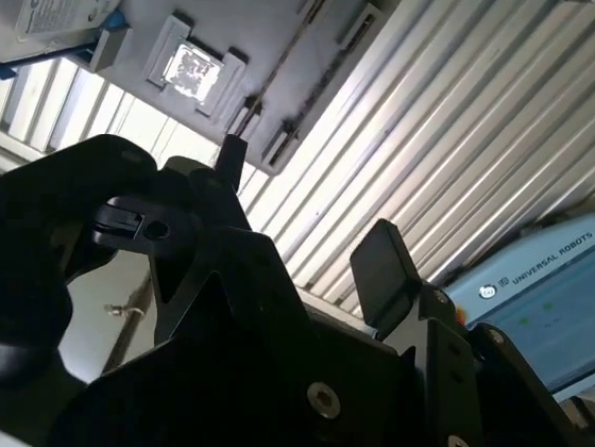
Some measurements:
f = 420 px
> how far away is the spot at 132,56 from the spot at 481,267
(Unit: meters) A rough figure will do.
The Euclidean distance from the spot at 481,267 to the spot at 132,56 measures 0.36 m.
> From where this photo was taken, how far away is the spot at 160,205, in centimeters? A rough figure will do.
The estimated depth of the spot at 160,205 from the camera is 10 cm.
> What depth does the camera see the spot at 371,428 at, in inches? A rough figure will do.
The spot at 371,428 is at a depth of 3 in.
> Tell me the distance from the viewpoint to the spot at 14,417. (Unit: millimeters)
The range from the camera to the spot at 14,417 is 57 mm.
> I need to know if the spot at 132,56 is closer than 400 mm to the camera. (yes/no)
yes
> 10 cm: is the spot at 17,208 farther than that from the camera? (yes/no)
no
